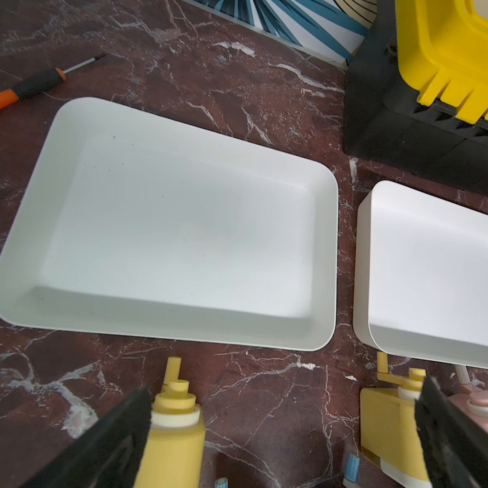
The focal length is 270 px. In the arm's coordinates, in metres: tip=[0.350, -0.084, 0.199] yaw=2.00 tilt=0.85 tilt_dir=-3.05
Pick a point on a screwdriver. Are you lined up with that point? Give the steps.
Screwdriver: at (6, 94)
Spot straight below the gripper: (213, 361)
Gap right in the picture ≈ -0.204 m
Gap up in the picture ≈ 0.220 m
Picture right, in the arm's axes = (cos(yaw), sin(yaw)) = (cos(2.00), sin(2.00)) = (-0.416, 0.909)
Picture up, in the arm's axes = (-sin(yaw), cos(yaw)) = (-0.909, -0.416)
Move = gap right · picture right + gap up · picture up = -0.204 · (-0.416, 0.909) + 0.220 · (-0.909, -0.416) = (-0.115, -0.277) m
Goal = tip + move = (0.350, -0.084) + (-0.115, -0.277) = (0.235, -0.361) m
Distance to move = √((-0.115)² + (-0.277)²) = 0.300 m
Lined up (within 0.02 m)? 0.300 ≥ 0.02, so no
